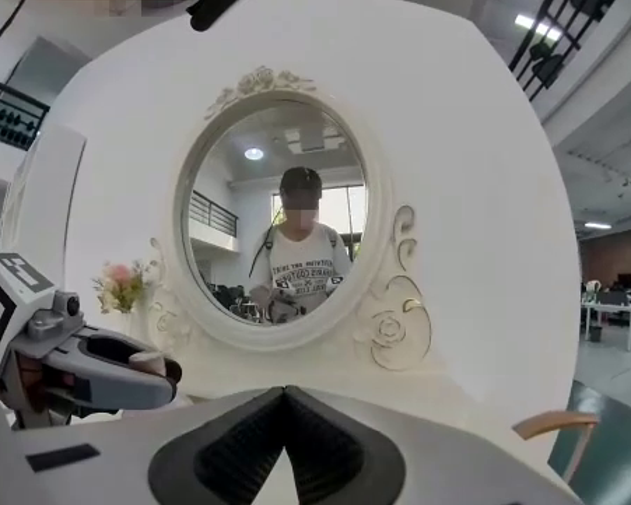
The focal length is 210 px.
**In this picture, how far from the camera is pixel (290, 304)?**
43.4 centimeters.

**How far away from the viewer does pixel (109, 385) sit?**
8.3 centimeters.

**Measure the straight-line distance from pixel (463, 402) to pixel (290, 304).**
42.2 centimeters.

